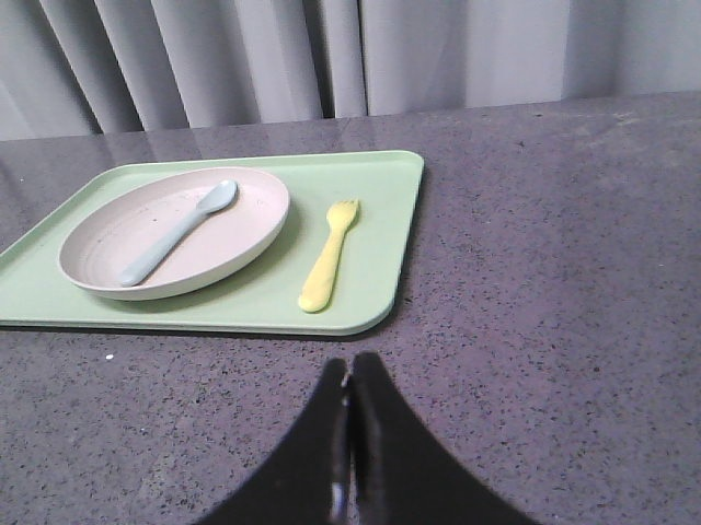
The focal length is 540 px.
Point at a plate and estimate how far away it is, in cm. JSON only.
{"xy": [133, 221], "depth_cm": 51.9}
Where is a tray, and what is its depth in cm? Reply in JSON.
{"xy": [254, 301], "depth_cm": 39.9}
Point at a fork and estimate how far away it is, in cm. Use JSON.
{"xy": [342, 213], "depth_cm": 46.9}
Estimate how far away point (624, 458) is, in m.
0.259
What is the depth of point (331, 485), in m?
0.068
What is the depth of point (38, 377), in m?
0.371
